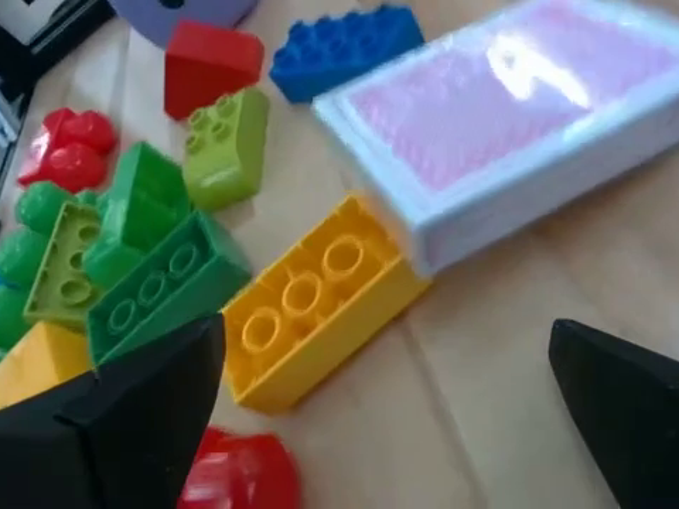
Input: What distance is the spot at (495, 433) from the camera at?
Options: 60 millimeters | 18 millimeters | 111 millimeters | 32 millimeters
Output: 111 millimeters
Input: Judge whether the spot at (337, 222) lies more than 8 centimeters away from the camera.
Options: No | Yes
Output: Yes
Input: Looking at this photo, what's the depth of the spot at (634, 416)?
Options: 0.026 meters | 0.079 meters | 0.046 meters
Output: 0.079 meters
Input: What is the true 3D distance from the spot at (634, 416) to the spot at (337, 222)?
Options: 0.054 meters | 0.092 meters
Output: 0.092 meters
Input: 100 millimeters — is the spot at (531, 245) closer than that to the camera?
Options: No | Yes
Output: No
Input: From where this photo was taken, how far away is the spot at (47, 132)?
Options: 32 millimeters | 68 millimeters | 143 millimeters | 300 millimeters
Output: 300 millimeters
